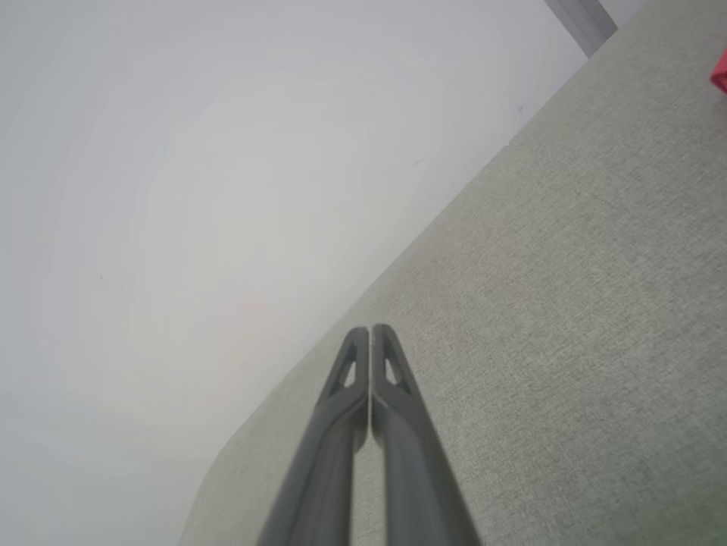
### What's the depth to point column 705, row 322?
153 mm.

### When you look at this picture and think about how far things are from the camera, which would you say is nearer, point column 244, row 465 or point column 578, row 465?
Point column 578, row 465.

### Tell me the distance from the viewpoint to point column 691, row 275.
166 mm.

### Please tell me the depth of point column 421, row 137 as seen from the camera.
546 mm.

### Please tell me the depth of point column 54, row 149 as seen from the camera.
486 mm.

